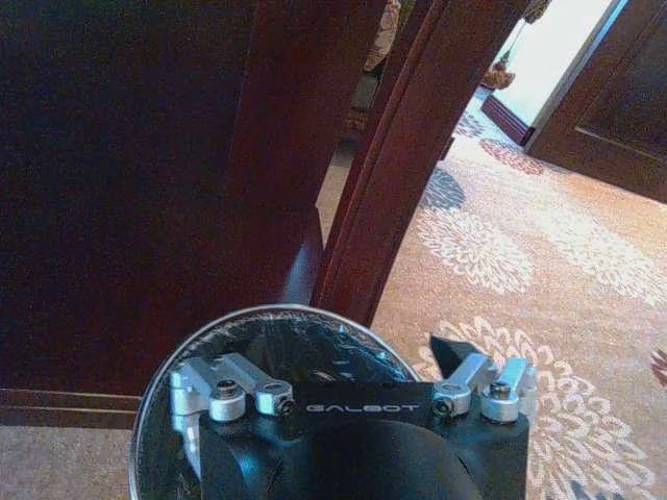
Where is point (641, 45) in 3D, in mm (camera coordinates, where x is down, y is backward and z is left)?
(-772, -1522, -1165)

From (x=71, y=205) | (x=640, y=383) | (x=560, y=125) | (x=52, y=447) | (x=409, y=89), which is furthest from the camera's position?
(x=560, y=125)

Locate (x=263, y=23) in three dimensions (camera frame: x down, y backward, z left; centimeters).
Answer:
(-33.4, -59.3, 9.8)

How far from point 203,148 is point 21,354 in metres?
0.41

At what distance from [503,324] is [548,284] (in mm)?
269

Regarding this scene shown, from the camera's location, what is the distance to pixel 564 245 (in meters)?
1.24

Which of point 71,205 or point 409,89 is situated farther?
point 71,205

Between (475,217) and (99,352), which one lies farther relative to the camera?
(475,217)

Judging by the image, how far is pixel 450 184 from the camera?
130.4 centimetres

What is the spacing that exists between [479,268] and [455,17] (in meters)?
0.78

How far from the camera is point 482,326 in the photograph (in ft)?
2.77

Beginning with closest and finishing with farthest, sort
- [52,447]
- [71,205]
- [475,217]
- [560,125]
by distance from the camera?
[52,447]
[71,205]
[475,217]
[560,125]

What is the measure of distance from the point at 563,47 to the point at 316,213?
1563 mm

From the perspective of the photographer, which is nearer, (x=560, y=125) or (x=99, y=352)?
(x=99, y=352)

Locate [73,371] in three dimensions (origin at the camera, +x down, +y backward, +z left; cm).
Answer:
(13.7, -46.1, 29.3)

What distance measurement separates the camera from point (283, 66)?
63.3cm

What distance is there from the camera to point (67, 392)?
1.449 ft

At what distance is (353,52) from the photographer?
63.2 cm

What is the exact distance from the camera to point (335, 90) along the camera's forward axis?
0.66 m

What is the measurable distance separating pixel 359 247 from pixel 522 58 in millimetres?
1995

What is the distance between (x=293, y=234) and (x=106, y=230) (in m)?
0.30

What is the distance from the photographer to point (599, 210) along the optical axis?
157.3cm

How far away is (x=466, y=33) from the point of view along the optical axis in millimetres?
306
